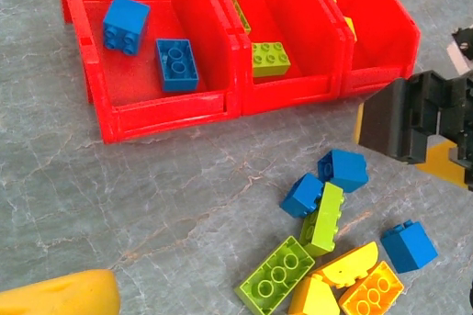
<question>Splitting the photo into two halves along a vertical line through the gripper, is the blue lego at (125, 18) found in the left or right part?
A. left
B. right</question>
<answer>A</answer>
<question>If the robot must leave behind whichever item appears nearer the top of the photo, which of the blue lego at (125, 18) or the long lime green brick at (264, 289) does it take?
A. the long lime green brick
B. the blue lego</question>
<answer>A</answer>
<question>From the camera's view, to catch the blue lego at (125, 18) before it topples sideways into the long lime green brick at (264, 289), put the support on its left or right side?
A. right
B. left</question>
<answer>A</answer>
<question>Supposing the image were spun a quarter turn twice, would the blue brick at (178, 73) lie to the right or left of the long lime green brick at (264, 289)?
A. right
B. left</question>
<answer>A</answer>
